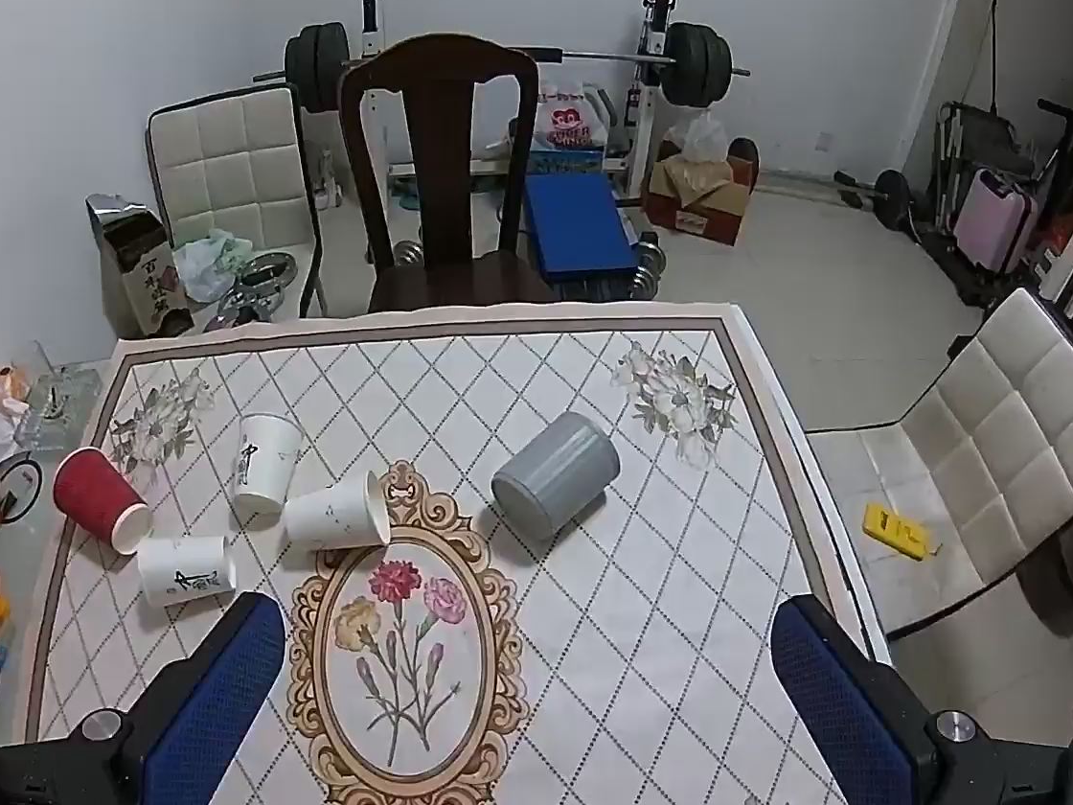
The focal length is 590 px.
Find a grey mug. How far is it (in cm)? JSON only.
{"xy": [556, 476], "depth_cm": 51.7}
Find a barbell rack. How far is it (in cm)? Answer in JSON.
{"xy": [654, 28], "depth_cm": 167.7}
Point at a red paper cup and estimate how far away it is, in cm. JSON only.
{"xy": [101, 498], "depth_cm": 47.9}
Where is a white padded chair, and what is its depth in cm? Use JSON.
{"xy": [1011, 450], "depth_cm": 76.4}
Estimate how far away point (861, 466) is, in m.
0.989
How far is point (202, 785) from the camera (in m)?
0.072
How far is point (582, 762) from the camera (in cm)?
42.6
